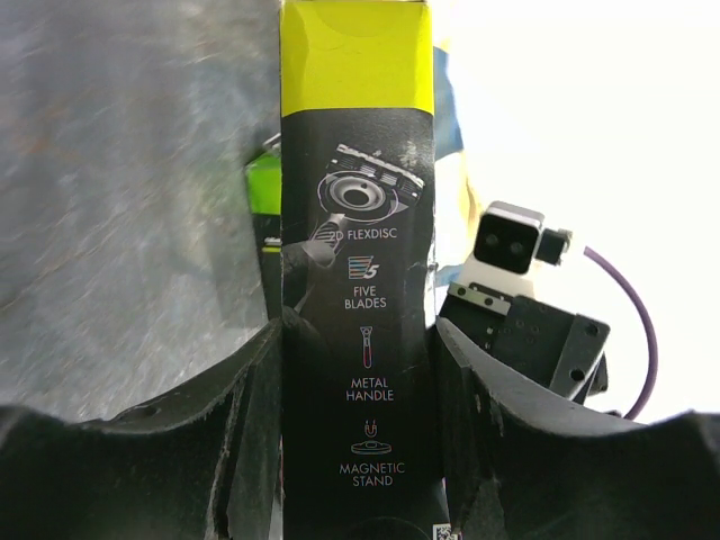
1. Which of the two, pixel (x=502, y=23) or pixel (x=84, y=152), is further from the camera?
Pixel (x=502, y=23)
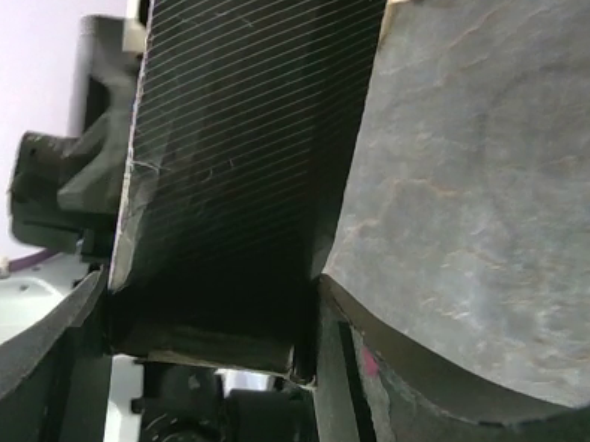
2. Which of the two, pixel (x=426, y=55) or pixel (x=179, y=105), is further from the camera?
Pixel (x=426, y=55)
